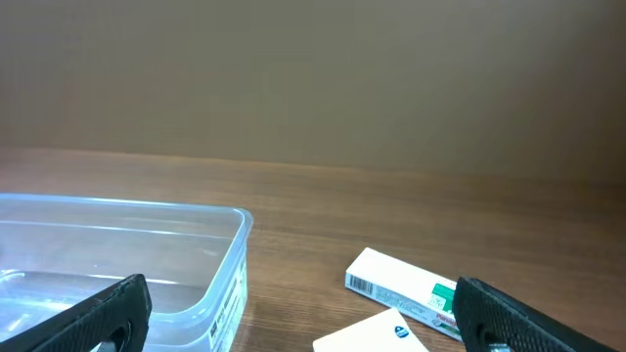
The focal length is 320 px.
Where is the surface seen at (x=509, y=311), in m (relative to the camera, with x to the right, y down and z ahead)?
(0.046, 0.031, 0.072)

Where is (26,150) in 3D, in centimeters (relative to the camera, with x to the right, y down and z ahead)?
(-64.9, -5.7, 72.0)

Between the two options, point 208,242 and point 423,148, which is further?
point 423,148

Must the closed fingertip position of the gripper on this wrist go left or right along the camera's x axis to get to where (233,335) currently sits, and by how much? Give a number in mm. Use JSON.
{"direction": "left", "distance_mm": 68}

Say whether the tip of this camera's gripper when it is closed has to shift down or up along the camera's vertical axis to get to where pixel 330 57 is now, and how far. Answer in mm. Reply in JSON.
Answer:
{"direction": "up", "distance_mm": 240}

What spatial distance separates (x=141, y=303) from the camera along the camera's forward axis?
9.0cm

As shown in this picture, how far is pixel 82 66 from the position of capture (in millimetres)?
624

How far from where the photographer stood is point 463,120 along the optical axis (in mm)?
568

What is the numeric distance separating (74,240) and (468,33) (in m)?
0.608

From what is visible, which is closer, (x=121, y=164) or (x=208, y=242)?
(x=208, y=242)

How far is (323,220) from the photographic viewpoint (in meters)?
0.463

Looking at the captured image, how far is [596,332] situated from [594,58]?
431 millimetres

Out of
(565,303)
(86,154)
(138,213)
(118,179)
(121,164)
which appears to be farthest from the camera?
(86,154)

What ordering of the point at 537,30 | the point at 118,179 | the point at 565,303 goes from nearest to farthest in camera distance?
the point at 565,303, the point at 537,30, the point at 118,179

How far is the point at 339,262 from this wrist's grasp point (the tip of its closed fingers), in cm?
29.8

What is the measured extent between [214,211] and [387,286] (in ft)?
0.598

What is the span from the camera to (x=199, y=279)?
34.0 centimetres

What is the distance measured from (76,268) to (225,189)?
0.243 meters

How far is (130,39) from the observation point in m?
0.586

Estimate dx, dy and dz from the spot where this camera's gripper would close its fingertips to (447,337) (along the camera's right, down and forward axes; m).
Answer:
(0.126, 0.115, 0.194)

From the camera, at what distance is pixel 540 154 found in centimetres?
57.5

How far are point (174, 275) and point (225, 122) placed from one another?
0.362 metres

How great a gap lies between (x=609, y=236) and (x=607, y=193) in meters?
0.157

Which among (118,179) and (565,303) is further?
(118,179)

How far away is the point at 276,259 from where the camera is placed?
387mm

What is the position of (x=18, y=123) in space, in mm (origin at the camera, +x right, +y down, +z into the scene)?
(-658, -115, 708)

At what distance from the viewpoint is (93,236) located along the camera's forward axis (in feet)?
1.065
